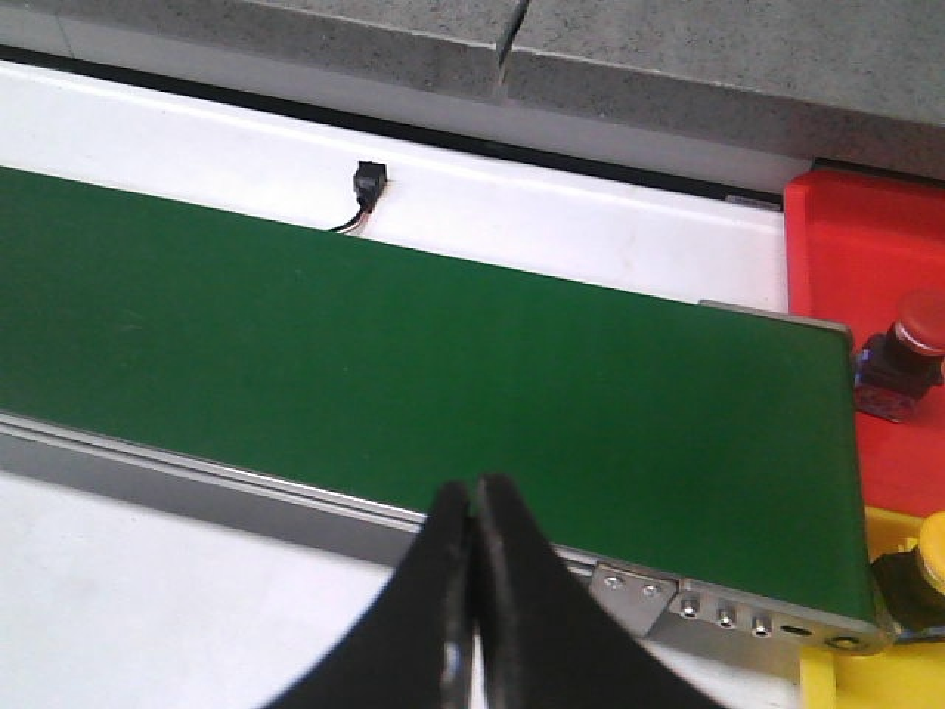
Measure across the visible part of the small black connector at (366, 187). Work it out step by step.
Real span ≈ 3.2 cm
Endpoints: (360, 205), (376, 164)
Span in the image = √((376 - 360)² + (205 - 164)²) = 44 px
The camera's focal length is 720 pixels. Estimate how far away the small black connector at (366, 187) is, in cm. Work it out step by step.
Depth = focal length × real span / span in the image = 720 × 3.2 / 44 = 52.4 cm
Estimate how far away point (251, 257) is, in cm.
37.9
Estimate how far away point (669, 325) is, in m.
0.359
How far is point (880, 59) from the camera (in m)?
0.466
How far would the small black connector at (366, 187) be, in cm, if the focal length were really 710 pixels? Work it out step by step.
Depth = focal length × real span / span in the image = 710 × 3.2 / 44 = 51.6 cm
